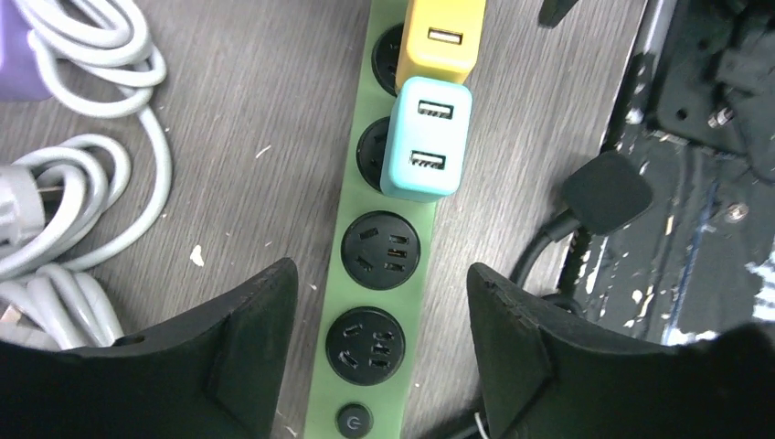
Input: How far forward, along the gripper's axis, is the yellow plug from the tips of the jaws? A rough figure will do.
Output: The approach-axis offset between the TCP and the yellow plug is 6 centimetres.
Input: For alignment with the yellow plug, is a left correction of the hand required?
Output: No.
